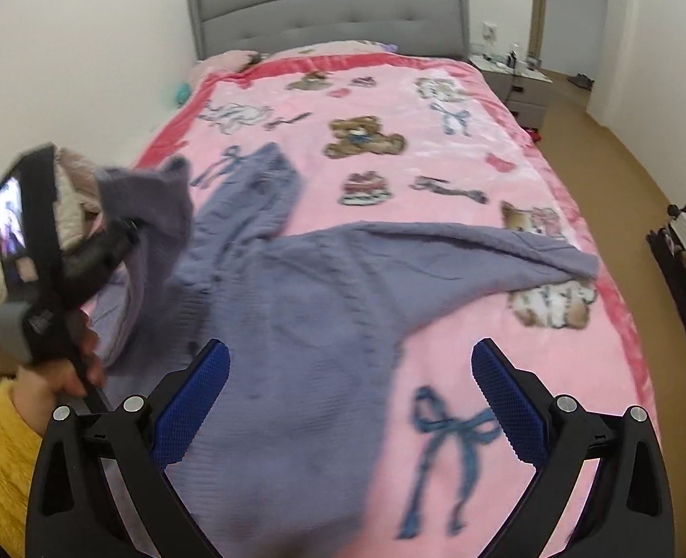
Input: Of the spot at pixel (232, 190) and the spot at pixel (444, 134), which is a longer way from the camera?
Output: spot at pixel (444, 134)
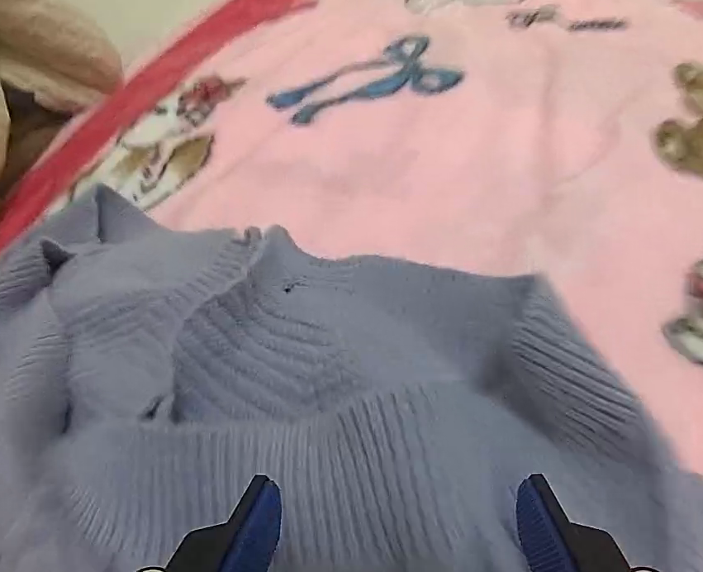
Input: Of the spot at pixel (594, 300) and the spot at pixel (398, 6), which is a longer way from the camera?
Output: spot at pixel (398, 6)
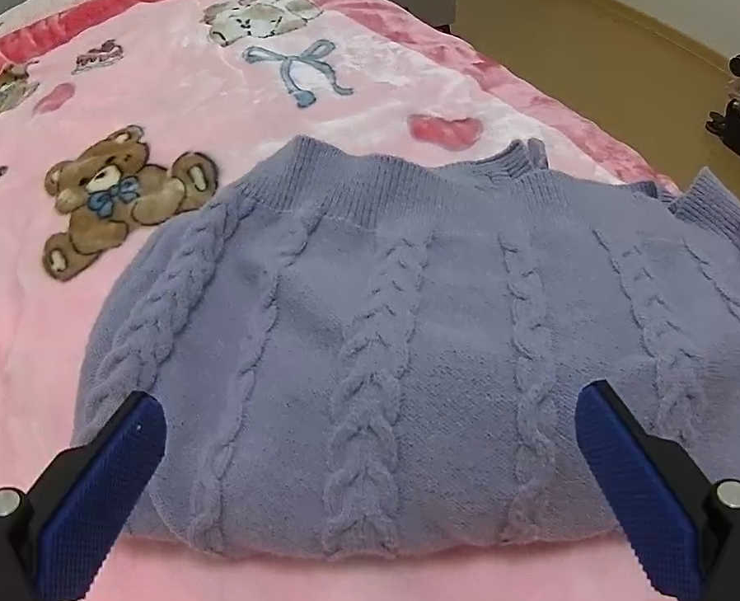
Input: Of the spot at pixel (658, 11) and the spot at pixel (700, 152), which is a longer way from the camera?
Output: spot at pixel (658, 11)
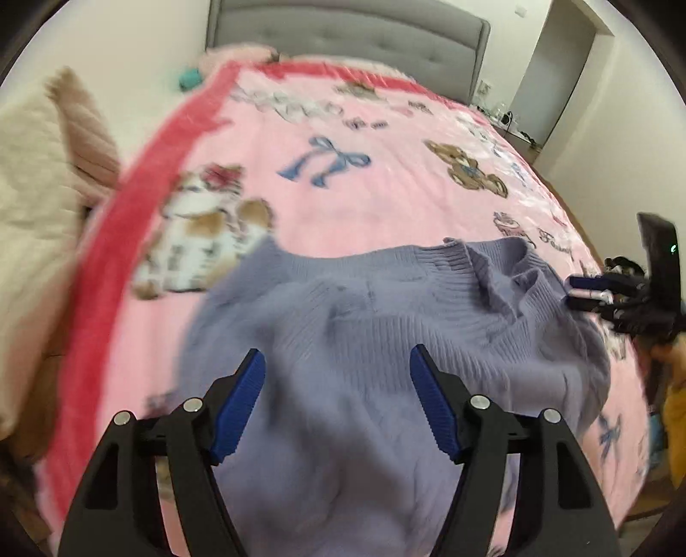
Input: Of the spot at pixel (200, 149) and the spot at pixel (438, 328), which is a longer way from the camera?
Output: spot at pixel (200, 149)
